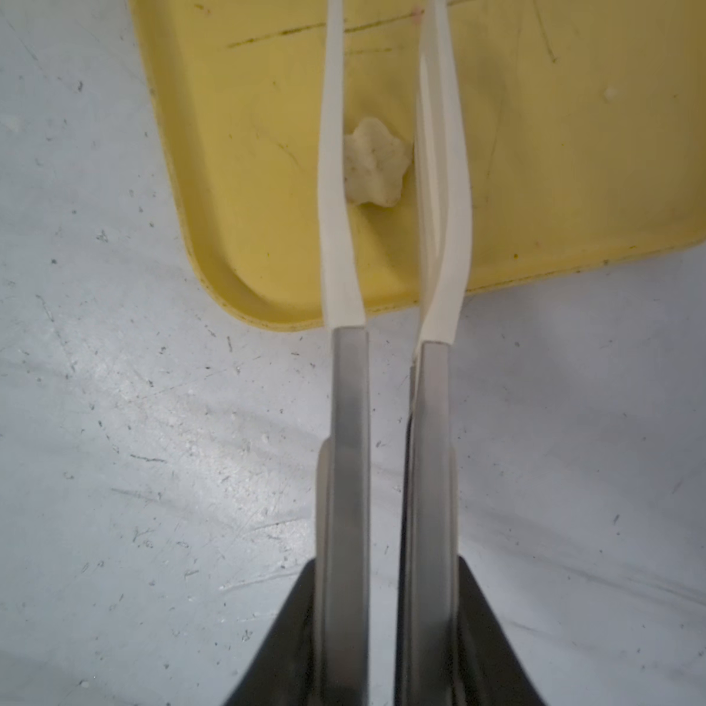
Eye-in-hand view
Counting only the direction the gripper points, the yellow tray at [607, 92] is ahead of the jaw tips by 12.0 cm.
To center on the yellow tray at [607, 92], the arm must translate right.
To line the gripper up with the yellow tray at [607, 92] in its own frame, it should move 8.6 cm right and 10.4 cm up.
